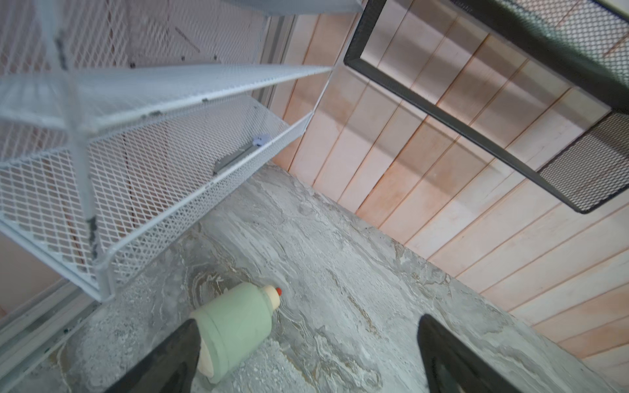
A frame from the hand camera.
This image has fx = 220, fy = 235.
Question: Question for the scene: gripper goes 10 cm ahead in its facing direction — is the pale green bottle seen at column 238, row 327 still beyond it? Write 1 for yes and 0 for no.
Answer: 0

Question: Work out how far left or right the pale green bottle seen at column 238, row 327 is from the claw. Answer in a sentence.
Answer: The lateral move that lines the hand up with the pale green bottle seen at column 238, row 327 is 6 cm to the left.

